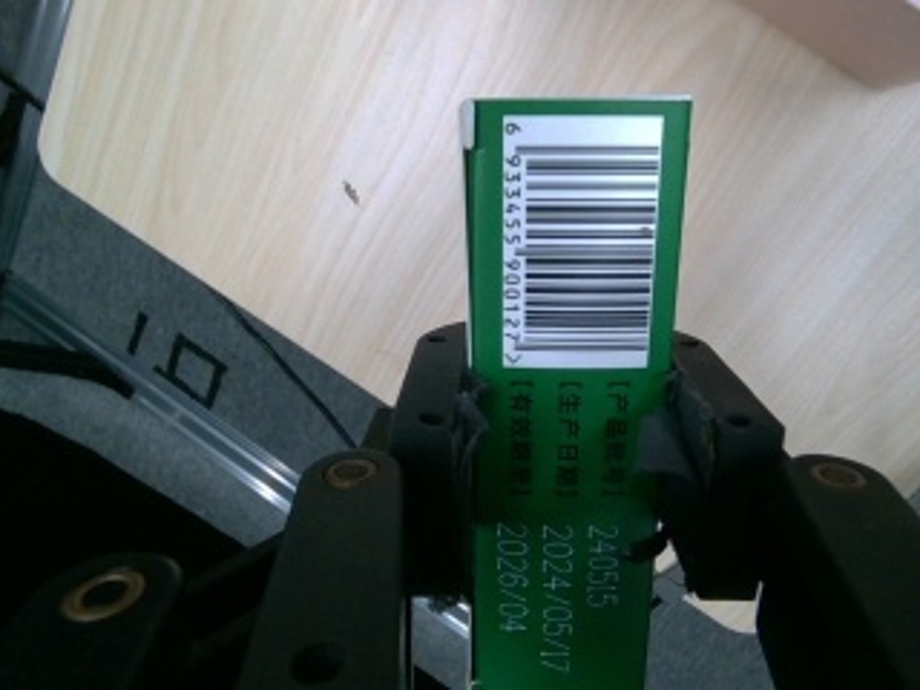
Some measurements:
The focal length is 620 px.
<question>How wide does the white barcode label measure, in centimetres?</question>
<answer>2 centimeters</answer>
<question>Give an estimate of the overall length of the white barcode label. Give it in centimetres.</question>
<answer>3 centimeters</answer>
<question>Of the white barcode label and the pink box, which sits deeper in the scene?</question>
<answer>the pink box</answer>
